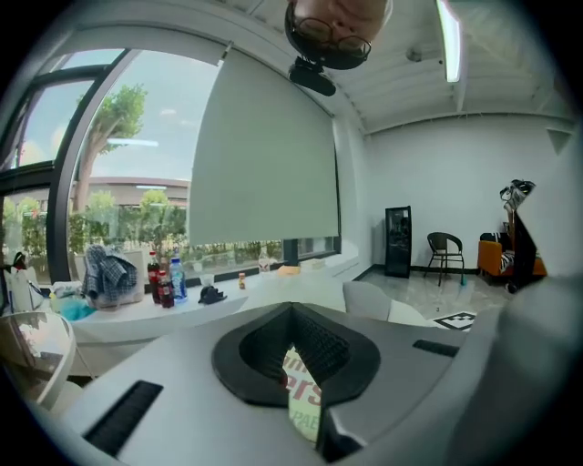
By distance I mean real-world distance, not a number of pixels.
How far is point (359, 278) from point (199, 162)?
80.63 inches

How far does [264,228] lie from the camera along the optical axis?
964 millimetres

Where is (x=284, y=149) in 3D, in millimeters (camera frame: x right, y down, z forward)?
(-41, -733, 1081)

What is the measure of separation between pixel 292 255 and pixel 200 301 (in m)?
0.80

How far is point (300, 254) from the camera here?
1.51 metres

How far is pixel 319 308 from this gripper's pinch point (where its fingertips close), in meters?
0.02

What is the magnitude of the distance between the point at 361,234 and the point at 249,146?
1.62 meters

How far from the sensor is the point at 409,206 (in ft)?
5.08

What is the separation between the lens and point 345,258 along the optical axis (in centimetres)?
155.2

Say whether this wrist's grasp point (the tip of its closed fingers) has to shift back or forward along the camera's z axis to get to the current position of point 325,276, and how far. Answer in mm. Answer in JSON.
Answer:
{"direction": "forward", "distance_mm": 539}

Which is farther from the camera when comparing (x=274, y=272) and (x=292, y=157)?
(x=292, y=157)

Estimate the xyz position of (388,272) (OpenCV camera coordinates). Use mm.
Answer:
(1482, 577, 1762)

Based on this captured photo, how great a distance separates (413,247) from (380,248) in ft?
1.84

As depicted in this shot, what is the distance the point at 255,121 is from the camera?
0.87 meters

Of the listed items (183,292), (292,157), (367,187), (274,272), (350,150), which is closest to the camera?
(183,292)

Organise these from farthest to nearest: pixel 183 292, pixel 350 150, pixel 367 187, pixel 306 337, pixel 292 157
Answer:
pixel 367 187, pixel 350 150, pixel 292 157, pixel 183 292, pixel 306 337

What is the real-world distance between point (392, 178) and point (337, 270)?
6.599 feet

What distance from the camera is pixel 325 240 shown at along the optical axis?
189.8 cm

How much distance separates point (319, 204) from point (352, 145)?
1.16 m

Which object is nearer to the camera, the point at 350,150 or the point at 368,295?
the point at 368,295

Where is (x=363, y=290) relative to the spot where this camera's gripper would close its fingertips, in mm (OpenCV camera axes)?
(349, 219, 476)

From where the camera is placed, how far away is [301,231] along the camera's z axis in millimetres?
1231

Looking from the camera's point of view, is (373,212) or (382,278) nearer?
(382,278)

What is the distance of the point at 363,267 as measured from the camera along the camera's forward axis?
5.834 feet

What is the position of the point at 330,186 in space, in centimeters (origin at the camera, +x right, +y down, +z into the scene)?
(50.2, -59.3, 160.5)

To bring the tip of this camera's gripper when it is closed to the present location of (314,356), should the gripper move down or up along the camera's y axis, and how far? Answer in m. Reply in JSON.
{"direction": "down", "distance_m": 0.027}

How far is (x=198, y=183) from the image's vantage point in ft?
2.13
